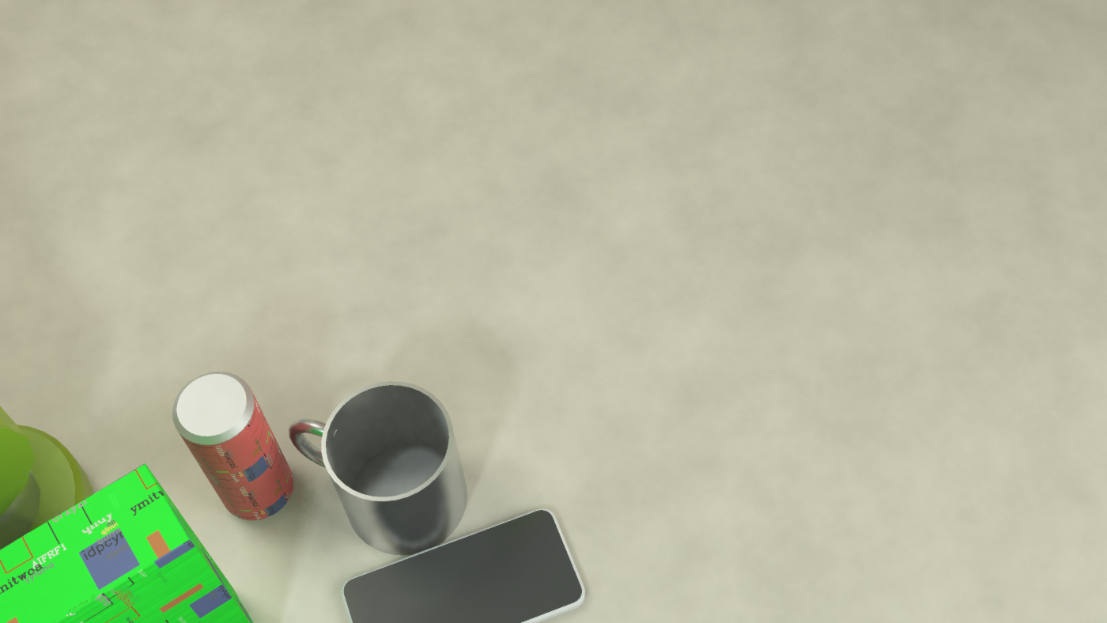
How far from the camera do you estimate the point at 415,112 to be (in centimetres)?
117.2

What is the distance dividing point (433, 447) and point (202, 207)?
30.2cm

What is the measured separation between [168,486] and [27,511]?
0.101 m

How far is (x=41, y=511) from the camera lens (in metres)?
0.957

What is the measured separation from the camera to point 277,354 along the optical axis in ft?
3.460

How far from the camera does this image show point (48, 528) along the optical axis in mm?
762

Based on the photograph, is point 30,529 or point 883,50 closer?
point 30,529

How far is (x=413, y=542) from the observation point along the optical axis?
94.9 centimetres

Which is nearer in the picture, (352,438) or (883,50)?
(352,438)

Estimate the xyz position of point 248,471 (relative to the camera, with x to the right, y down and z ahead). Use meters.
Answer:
(-0.204, 0.107, 0.917)

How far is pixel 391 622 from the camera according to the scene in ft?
3.060

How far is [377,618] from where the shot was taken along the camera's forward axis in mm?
935

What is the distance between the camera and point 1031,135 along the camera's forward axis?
3.716ft

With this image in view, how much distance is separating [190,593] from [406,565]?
189 mm

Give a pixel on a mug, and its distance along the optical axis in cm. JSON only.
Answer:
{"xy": [391, 461], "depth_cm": 100.0}

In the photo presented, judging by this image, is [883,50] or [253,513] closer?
[253,513]

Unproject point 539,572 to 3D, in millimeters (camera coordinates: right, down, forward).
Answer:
(-10, 180, 947)

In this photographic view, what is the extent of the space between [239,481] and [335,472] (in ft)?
0.209
